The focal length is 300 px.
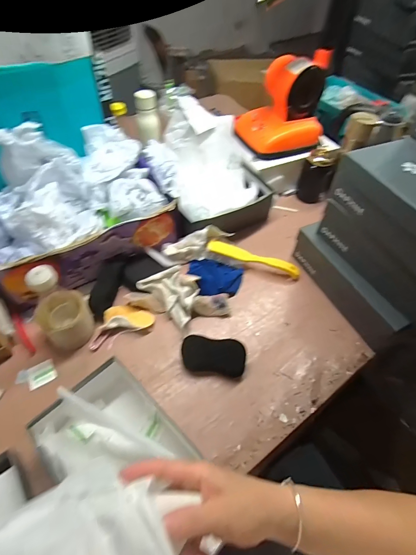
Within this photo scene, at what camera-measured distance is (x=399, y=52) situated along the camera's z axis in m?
1.017

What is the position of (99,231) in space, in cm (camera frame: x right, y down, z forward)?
(-22.2, -9.4, 62.1)

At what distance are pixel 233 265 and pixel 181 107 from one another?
18.14 inches

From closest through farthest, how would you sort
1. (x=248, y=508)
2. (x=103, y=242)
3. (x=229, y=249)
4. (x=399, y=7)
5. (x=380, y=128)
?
(x=248, y=508) → (x=103, y=242) → (x=229, y=249) → (x=380, y=128) → (x=399, y=7)

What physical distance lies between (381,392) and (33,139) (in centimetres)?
109.6

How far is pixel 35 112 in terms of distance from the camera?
0.657 meters

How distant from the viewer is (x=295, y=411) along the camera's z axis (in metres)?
0.548

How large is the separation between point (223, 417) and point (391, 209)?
1.515 ft

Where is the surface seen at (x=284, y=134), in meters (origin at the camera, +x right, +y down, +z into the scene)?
(0.205, -0.387, 0.820)

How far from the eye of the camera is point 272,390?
0.574m

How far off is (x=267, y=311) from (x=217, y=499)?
1.483 feet

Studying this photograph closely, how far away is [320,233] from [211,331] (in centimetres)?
32.8

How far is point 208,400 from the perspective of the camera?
56.2 centimetres

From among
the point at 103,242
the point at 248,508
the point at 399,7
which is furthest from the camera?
the point at 399,7

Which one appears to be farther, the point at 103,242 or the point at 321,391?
the point at 103,242

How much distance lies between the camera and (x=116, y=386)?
557 millimetres

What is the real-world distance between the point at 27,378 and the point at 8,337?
8.6cm

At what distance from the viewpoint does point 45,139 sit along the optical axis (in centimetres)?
66.7

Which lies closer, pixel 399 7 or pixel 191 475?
pixel 191 475

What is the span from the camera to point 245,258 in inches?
28.70

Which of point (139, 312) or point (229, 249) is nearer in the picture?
point (139, 312)

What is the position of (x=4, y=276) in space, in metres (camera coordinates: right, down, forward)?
(-0.371, -0.002, 0.555)

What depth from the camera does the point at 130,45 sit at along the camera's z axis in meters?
2.159
